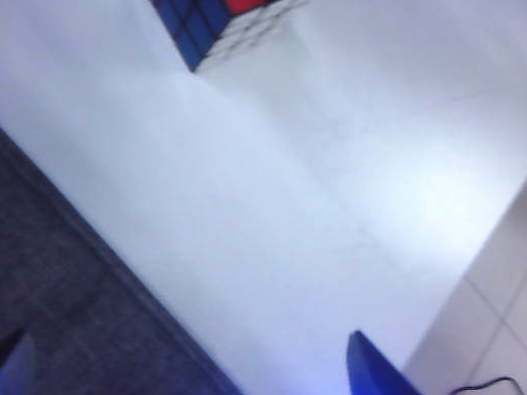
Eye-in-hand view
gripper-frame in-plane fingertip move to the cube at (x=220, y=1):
right: 0.3 centimeters, up: 4.2 centimeters
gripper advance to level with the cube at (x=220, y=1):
12.7 centimeters
